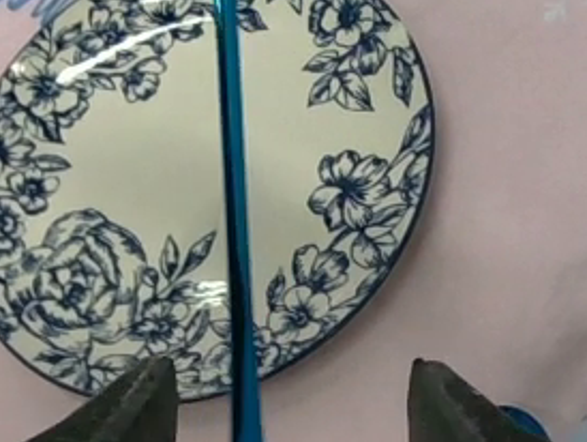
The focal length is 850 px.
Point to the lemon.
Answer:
No lemon in view
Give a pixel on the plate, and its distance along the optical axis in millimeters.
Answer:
<93, 157>, 391 millimetres
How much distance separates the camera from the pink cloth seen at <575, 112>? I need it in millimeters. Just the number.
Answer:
339
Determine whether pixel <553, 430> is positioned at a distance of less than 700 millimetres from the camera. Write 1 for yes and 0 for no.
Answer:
1
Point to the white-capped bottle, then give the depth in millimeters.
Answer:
Not visible
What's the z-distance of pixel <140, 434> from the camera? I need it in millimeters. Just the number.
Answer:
116
